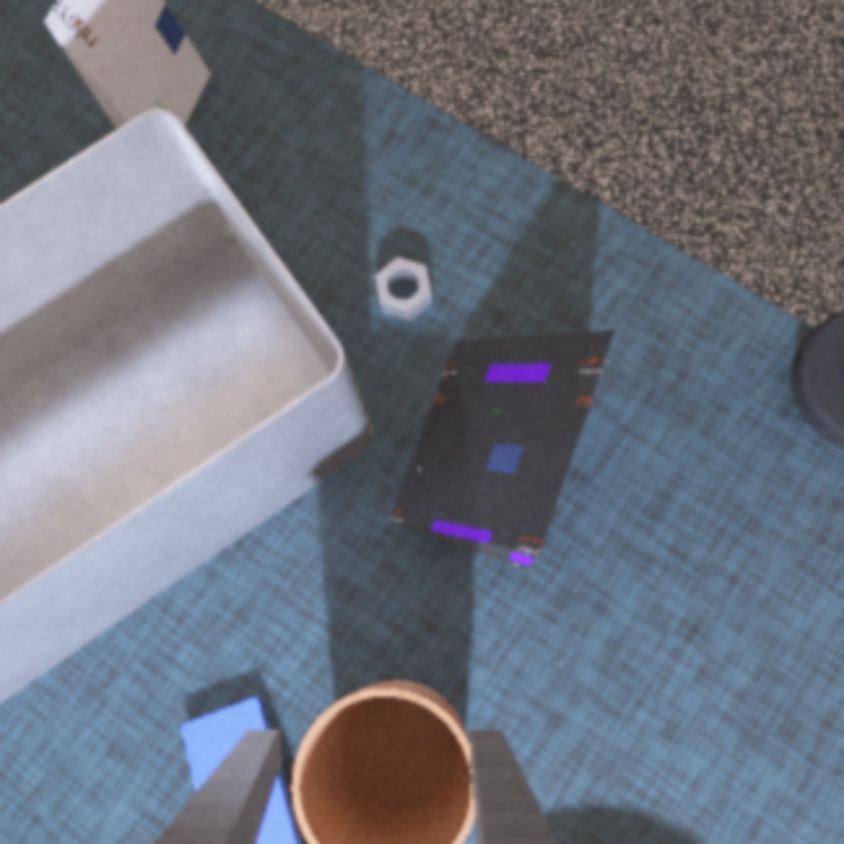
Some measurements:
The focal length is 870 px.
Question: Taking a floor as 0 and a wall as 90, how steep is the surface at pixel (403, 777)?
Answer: About 0 degrees.

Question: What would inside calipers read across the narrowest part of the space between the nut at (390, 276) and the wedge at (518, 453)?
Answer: About 0.029 m.

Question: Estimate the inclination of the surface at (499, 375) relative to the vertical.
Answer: About 41 degrees.

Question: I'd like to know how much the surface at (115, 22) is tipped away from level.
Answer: About 80 degrees.

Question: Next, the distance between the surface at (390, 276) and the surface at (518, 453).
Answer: About 0.156 m.

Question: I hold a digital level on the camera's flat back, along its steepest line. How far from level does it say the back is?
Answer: About 14 degrees.

